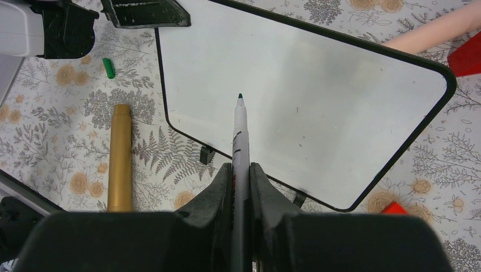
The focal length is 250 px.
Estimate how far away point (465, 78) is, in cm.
33.2
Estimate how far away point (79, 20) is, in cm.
31.0
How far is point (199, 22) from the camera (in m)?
0.250
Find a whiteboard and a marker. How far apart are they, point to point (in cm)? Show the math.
Whiteboard: pixel (340, 100), depth ~ 25.2 cm
Marker: pixel (239, 239), depth ~ 9.5 cm
Difference in the image plane ~ 12.8 cm
Depth difference = 25.2 - 9.5 = 15.7 cm
Straight-line distance = sqrt(difference in the image plane**2 + depth difference**2) = sqrt(12.8**2 + 15.7**2) = 20.3 cm
